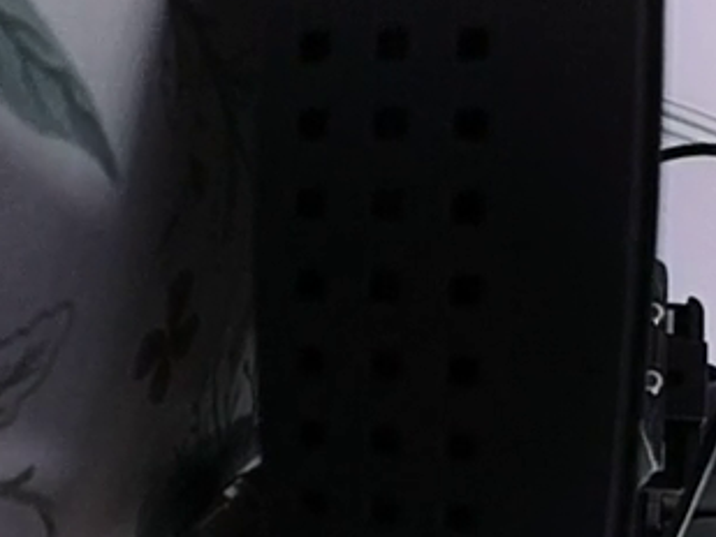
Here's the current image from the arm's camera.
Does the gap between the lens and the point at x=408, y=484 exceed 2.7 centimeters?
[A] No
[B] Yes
B
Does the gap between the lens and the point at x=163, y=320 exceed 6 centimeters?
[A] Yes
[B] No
A
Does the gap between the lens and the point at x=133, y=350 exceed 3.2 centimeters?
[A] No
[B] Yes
B
